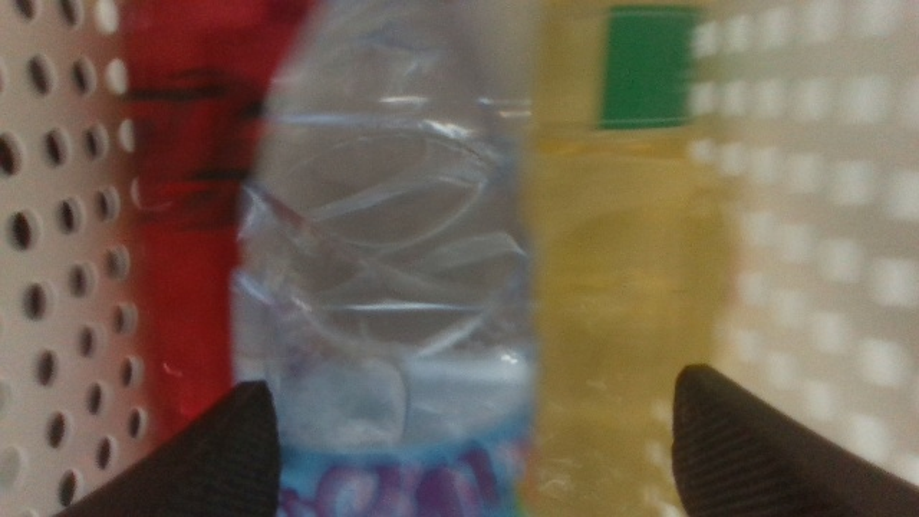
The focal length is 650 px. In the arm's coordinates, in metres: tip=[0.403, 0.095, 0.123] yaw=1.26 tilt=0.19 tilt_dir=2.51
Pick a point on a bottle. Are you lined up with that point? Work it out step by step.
Bottle: at (610, 73)
Spot straight below the gripper: (454, 288)
Gap right in the picture ≈ 0.054 m
Gap up in the picture ≈ 0.071 m
Picture right, in the arm's axes = (cos(yaw), sin(yaw)) = (cos(1.26), sin(1.26)) = (0.306, 0.952)
Picture up, in the arm's axes = (-sin(yaw), cos(yaw)) = (-0.952, 0.306)
Move = gap right × picture right + gap up × picture up = 0.054 × (0.306, 0.952) + 0.071 × (-0.952, 0.306) = (-0.051, 0.073) m
Target = tip + move = (0.403, 0.095) + (-0.051, 0.073) = (0.352, 0.168) m
Length of the move = √((-0.051)² + 0.073²) = 0.089 m
Lined up (within 0.02 m)? 0.089 ≥ 0.02, so no
